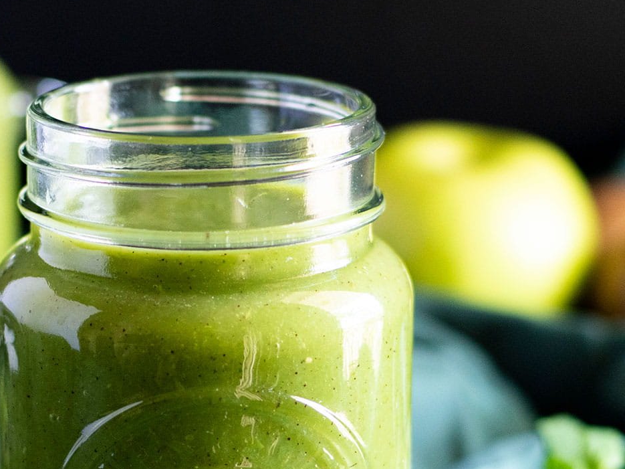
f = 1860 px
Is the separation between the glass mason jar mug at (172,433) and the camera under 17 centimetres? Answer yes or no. no
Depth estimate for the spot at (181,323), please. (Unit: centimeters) about 32.5 centimetres
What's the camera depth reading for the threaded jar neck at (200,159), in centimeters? about 32.6 centimetres
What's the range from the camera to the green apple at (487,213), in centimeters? about 62.1 centimetres
